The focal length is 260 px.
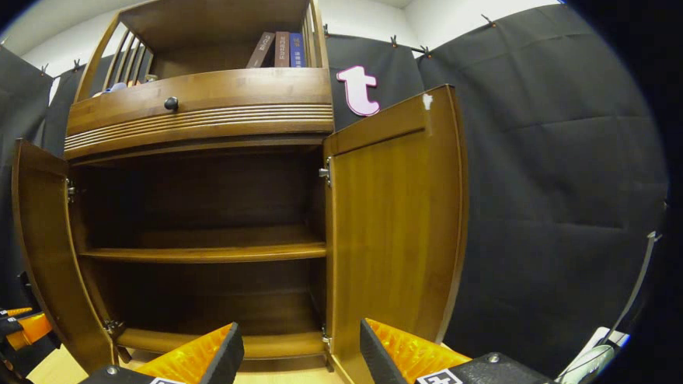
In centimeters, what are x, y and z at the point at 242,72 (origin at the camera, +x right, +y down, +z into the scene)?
(-16.3, -24.5, 36.6)

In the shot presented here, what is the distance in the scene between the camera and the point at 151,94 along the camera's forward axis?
1.017ft

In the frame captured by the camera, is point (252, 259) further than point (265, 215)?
No

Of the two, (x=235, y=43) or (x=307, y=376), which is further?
(x=235, y=43)

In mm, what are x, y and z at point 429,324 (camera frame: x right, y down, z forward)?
(85, 129, 183)

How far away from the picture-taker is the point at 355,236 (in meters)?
0.34

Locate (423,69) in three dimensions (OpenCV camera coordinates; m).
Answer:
(0.494, -0.781, 1.199)

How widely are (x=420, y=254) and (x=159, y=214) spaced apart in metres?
0.72

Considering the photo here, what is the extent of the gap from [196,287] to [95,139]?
2.075 feet

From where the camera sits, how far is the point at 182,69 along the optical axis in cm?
63.9

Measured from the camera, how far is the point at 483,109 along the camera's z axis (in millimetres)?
917

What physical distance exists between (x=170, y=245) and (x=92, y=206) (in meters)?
0.22

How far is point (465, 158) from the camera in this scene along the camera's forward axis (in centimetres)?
16.8

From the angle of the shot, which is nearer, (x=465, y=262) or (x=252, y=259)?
(x=252, y=259)

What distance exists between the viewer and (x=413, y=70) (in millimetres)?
1152

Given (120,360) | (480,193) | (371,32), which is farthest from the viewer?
(371,32)

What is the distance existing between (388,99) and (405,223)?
3.334 feet

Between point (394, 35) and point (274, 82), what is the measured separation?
123.6cm

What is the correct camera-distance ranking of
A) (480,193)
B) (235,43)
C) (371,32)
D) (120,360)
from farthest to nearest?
(371,32)
(480,193)
(235,43)
(120,360)

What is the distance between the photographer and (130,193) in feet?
1.68

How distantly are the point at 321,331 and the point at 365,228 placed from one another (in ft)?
1.41

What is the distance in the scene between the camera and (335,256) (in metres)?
0.41

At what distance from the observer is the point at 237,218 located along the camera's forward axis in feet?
2.21
